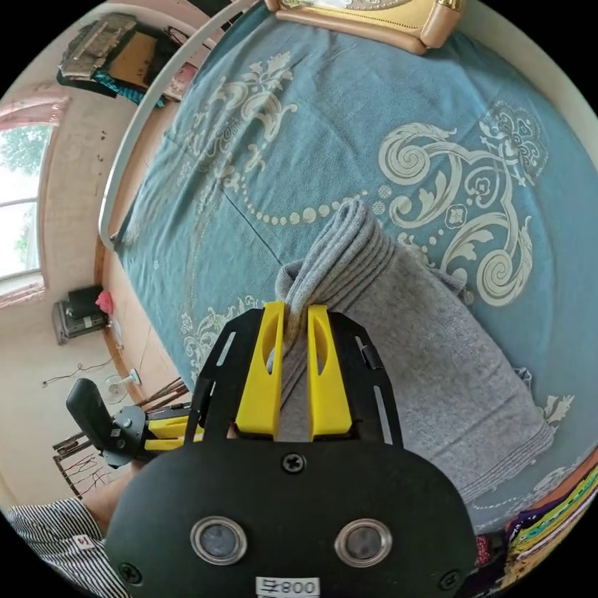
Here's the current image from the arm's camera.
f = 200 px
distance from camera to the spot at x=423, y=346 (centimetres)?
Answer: 19.9 centimetres
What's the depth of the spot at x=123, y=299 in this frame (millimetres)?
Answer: 2102 millimetres
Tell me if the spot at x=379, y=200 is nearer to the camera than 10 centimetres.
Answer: Nope
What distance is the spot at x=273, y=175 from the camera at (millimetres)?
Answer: 268 millimetres
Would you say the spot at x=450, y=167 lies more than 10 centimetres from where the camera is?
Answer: Yep
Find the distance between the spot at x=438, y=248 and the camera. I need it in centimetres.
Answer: 19.7 centimetres
